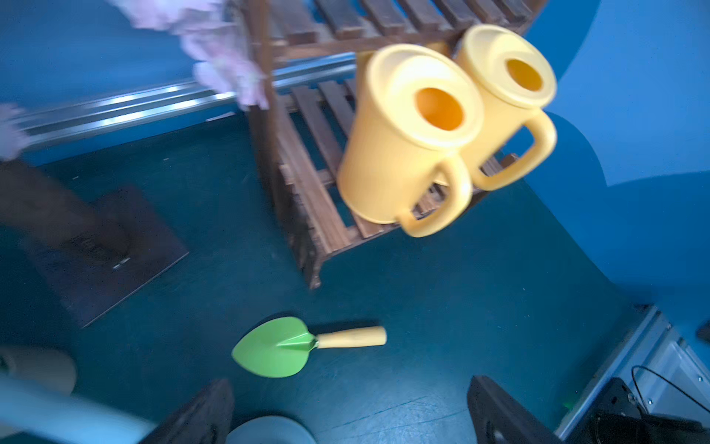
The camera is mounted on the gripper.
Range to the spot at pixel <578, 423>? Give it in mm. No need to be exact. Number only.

392

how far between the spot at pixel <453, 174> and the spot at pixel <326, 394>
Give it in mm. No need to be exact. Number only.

302

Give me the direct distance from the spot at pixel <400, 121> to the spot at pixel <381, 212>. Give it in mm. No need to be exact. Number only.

101

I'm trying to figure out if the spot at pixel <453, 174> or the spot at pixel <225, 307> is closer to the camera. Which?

spot at pixel <453, 174>

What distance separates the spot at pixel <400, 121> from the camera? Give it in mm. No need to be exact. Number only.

167

